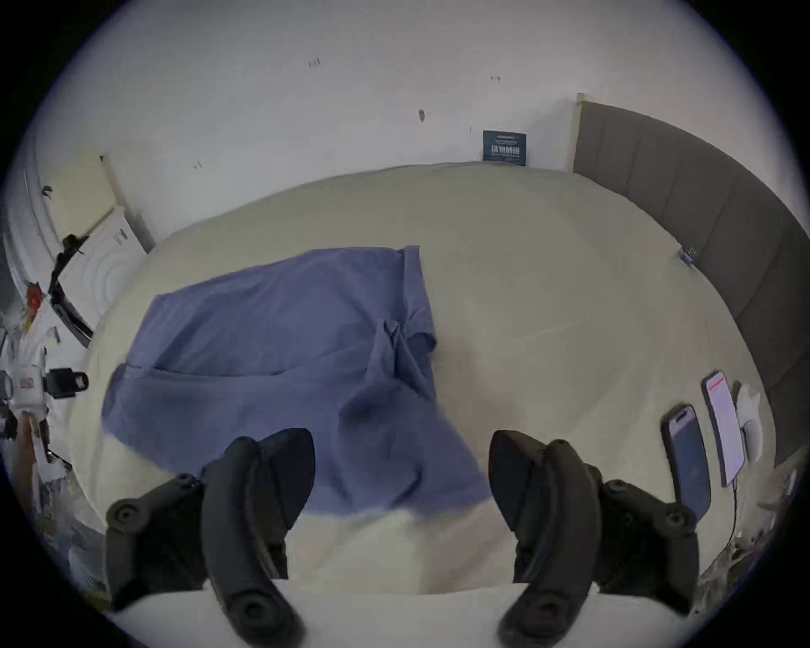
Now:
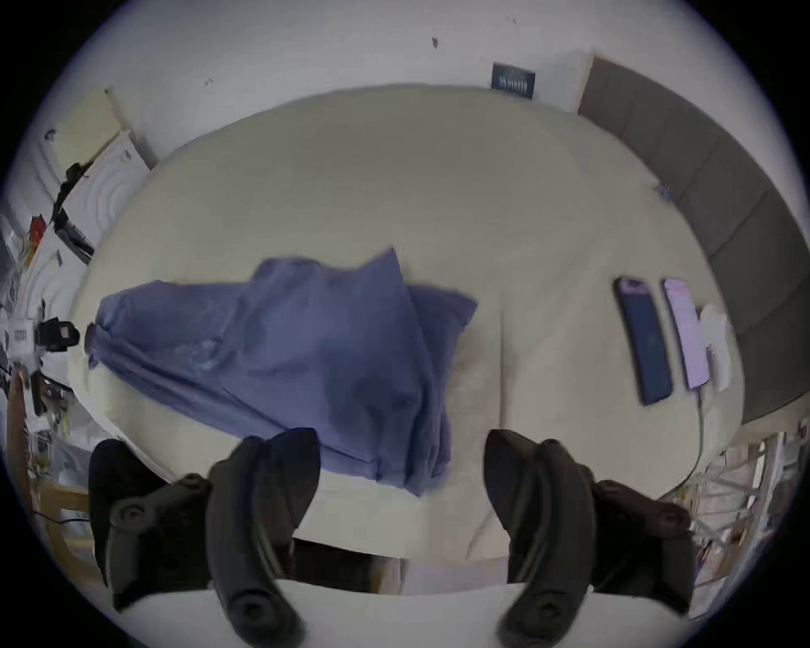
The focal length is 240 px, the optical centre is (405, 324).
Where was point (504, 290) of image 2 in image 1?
hidden
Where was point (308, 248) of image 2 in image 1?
hidden
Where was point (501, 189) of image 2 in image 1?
[532, 336]
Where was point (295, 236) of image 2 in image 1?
hidden
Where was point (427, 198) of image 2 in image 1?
[441, 376]
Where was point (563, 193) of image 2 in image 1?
[600, 313]
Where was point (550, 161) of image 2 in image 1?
[575, 261]
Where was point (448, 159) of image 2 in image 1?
[459, 293]
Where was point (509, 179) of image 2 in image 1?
[538, 313]
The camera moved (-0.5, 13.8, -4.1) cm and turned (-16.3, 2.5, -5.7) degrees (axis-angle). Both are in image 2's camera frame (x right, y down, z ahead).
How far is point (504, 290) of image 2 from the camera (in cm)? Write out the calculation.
Match in image 1: hidden, so can't triangulate
Estimated depth ~ 21.2 cm
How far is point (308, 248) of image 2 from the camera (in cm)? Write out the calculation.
Match in image 1: hidden, so can't triangulate
Estimated depth ~ 23.7 cm
